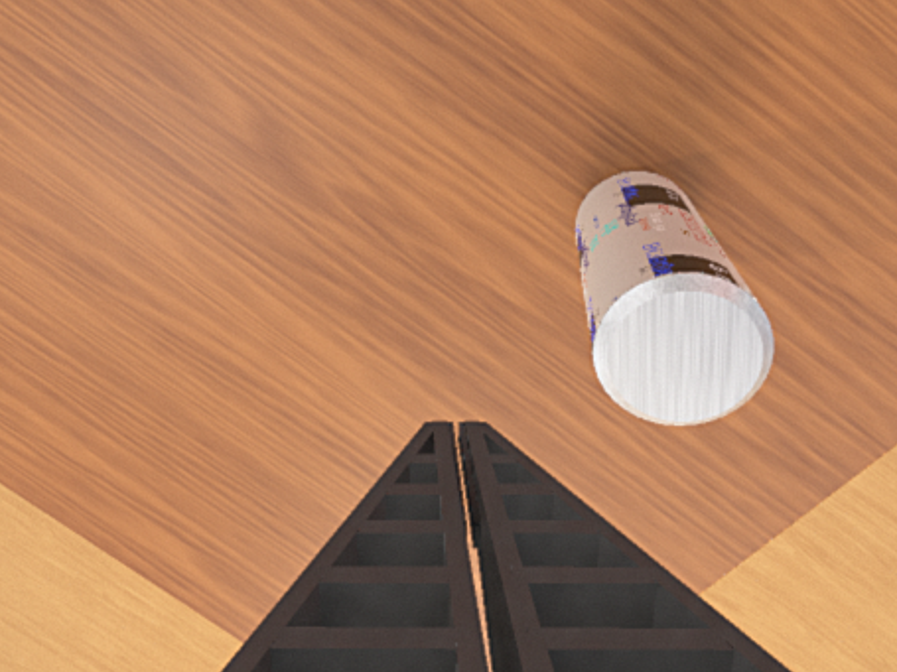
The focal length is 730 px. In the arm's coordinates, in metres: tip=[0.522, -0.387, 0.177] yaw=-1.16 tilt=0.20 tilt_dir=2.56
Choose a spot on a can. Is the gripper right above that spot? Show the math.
Can: pixel (667, 304)
Where the gripper would land: (503, 170)
Offset right in the image ≈ 0.055 m
Offset up in the image ≈ -0.006 m
Image right, in the arm's axes = (cos(yaw), sin(yaw)) = (cos(-1.16), sin(-1.16)) = (0.399, -0.917)
Image up, in the arm's axes = (-sin(yaw), cos(yaw)) = (0.917, 0.399)
Move = offset right × image right + offset up × image up = 0.055 × (0.399, -0.917) + (-0.006) × (0.917, 0.399) = (0.016, -0.053) m
Goal = tip + move = (0.522, -0.387) + (0.016, -0.053) = (0.538, -0.440) m
Length of the move = √(0.016² + (-0.053)²) = 0.055 m
Lined up (within 0.02 m)? 0.055 ≥ 0.02, so no
